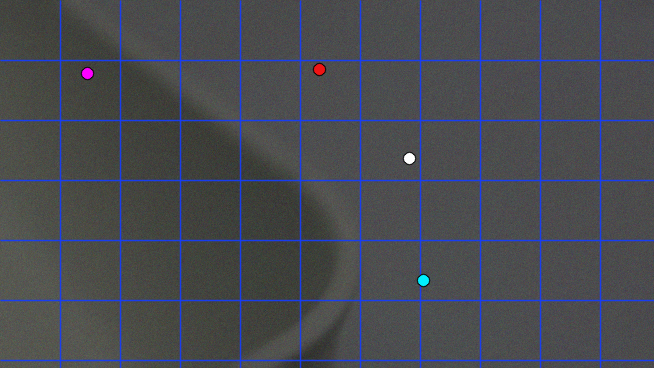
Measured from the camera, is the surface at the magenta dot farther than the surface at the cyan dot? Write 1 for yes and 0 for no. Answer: 0
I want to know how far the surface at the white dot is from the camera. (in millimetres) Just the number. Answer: 274
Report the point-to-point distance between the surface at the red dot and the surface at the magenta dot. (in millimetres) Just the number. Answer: 180
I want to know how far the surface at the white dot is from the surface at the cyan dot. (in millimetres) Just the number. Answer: 58
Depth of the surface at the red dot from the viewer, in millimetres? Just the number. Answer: 319
